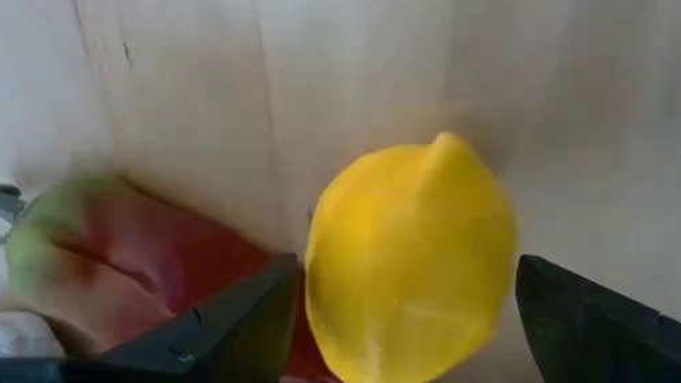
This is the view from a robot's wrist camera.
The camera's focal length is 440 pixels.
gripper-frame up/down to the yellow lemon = up: 1.4 centimeters
